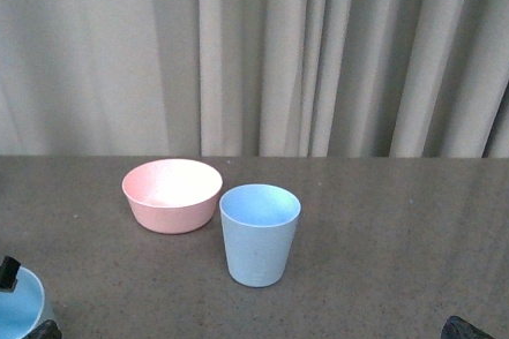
How much is the width of the cup at pixel column 259, row 211? No need to be exact. Spell it out. Three inches
How far does the cup at pixel column 259, row 211 extend at its longest? No need to be exact. Spell it out. Four inches
Figure out whether the cup at pixel column 259, row 211 or the pink bowl is nearer the camera. The cup
How far off is the cup at pixel column 259, row 211 from the pink bowl at pixel column 171, row 194? No need to be exact. Spell it out. Seven inches
